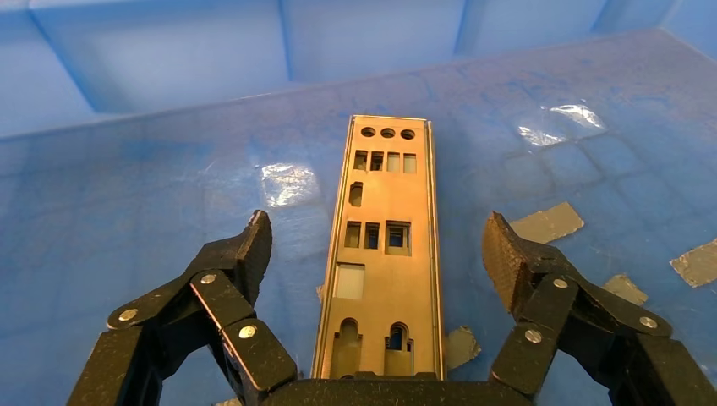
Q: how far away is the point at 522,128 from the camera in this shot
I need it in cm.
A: 23.3 centimeters
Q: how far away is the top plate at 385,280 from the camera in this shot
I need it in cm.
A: 15.5 centimeters
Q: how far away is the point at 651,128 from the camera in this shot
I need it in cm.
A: 23.3 centimeters
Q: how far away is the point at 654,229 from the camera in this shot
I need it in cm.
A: 18.7 centimeters
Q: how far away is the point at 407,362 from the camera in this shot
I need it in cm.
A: 13.7 centimeters
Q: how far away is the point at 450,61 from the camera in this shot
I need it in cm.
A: 27.6 centimeters
